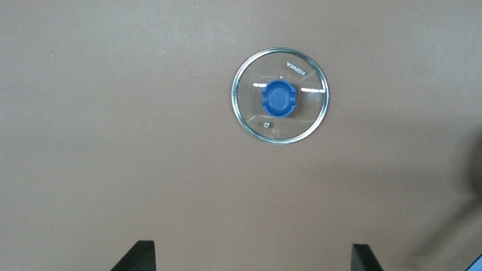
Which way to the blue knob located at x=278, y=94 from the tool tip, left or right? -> Easy: right.
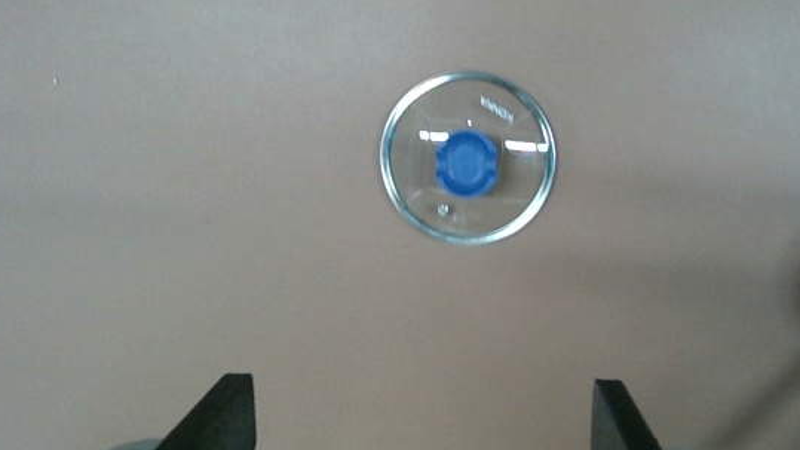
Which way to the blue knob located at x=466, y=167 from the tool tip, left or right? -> Easy: right.
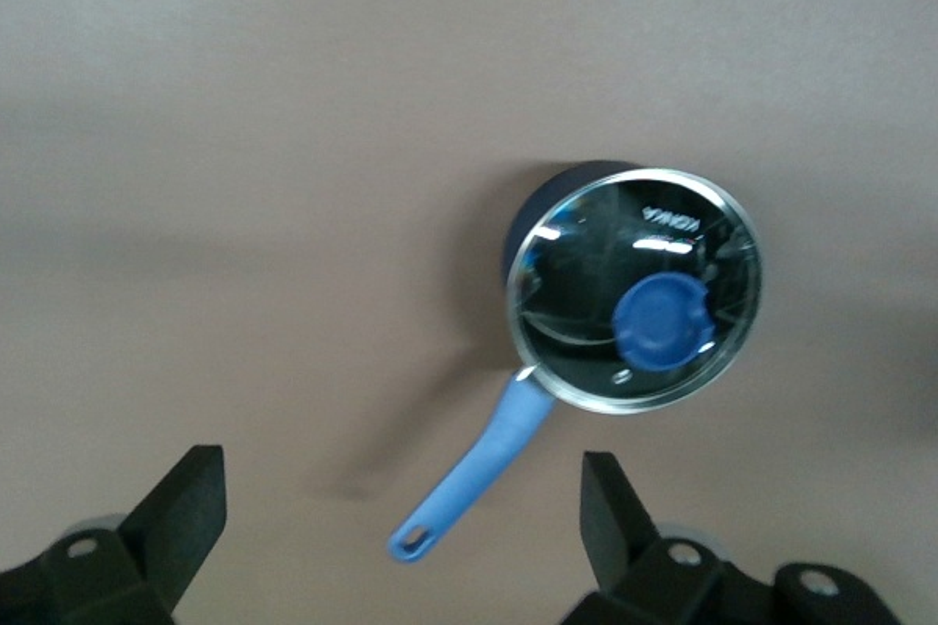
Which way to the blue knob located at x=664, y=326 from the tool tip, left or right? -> Easy: right.
